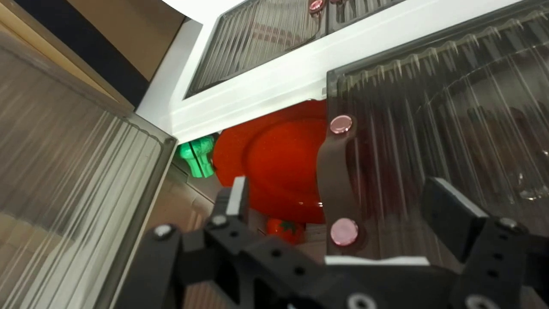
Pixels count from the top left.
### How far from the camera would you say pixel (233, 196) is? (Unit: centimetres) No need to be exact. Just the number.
13

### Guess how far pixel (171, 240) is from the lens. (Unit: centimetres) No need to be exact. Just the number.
10

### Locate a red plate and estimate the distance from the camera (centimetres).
(278, 159), 40 centimeters

